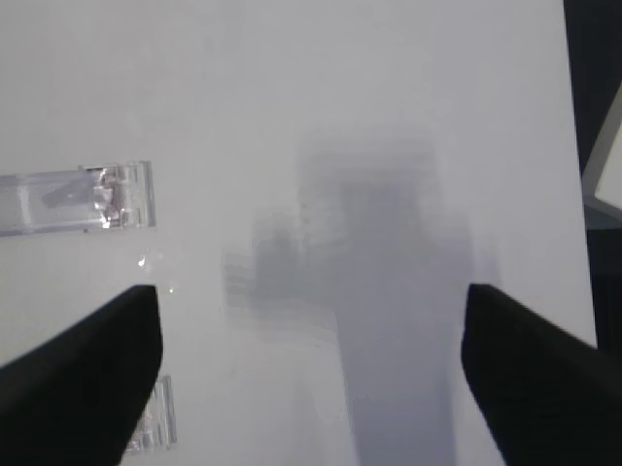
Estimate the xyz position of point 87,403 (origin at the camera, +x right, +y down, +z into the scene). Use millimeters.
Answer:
(-41, 33, 86)

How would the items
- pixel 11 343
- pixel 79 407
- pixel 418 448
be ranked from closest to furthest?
pixel 79 407 < pixel 11 343 < pixel 418 448

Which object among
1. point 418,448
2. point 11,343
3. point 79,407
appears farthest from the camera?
point 418,448

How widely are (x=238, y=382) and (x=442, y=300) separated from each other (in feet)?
0.433

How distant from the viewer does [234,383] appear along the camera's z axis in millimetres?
277

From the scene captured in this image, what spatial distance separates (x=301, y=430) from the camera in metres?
0.281

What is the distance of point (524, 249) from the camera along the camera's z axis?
29.8 cm

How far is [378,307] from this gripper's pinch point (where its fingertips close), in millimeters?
172

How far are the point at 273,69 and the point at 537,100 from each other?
165mm

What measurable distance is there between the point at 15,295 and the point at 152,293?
196mm

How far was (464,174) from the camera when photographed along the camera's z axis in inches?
11.56

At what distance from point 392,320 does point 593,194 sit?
212 mm

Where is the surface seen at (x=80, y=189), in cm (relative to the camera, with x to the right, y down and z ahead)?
(-13.0, -1.6, 26.6)

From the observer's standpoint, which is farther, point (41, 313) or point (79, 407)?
point (41, 313)

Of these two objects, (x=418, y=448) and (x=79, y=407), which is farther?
(x=418, y=448)

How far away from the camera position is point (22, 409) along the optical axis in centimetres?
6.7

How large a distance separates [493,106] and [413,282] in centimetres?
12.0

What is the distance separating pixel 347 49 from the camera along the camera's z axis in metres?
0.285

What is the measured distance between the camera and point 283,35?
28.0 centimetres

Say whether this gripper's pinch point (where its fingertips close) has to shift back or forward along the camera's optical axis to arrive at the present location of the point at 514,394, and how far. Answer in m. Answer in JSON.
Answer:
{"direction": "back", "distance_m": 0.026}

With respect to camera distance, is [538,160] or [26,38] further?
[538,160]

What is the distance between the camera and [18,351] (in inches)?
10.34

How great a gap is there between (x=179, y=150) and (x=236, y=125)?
36 mm

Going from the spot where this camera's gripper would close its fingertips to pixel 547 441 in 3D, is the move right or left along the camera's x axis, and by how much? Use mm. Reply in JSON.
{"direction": "right", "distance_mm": 42}

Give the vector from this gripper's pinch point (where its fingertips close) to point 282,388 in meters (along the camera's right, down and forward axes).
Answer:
(-0.018, 0.076, 0.158)

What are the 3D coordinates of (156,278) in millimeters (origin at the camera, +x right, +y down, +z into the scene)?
(-90, 34, 272)

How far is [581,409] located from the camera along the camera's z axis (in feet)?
0.241
